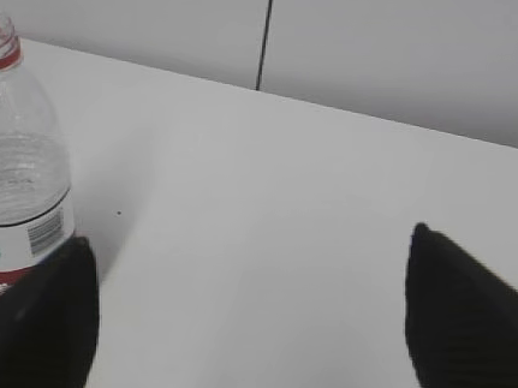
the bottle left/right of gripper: Left.
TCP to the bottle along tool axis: 16 cm.
